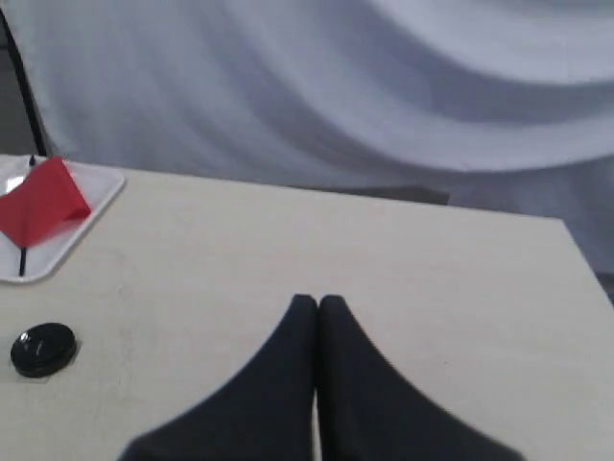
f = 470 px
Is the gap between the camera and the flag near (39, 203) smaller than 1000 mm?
Yes

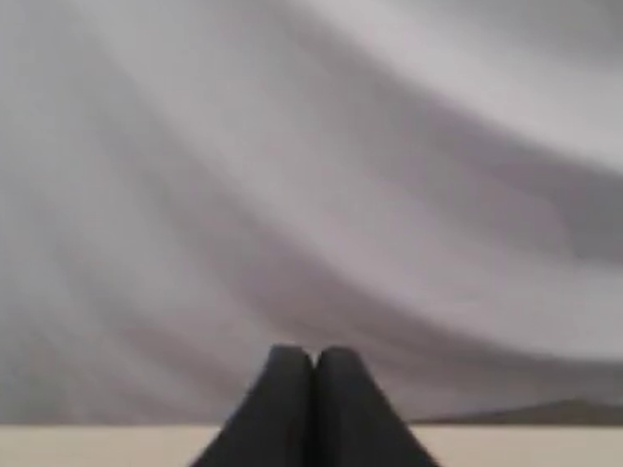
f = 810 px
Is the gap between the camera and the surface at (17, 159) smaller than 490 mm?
No

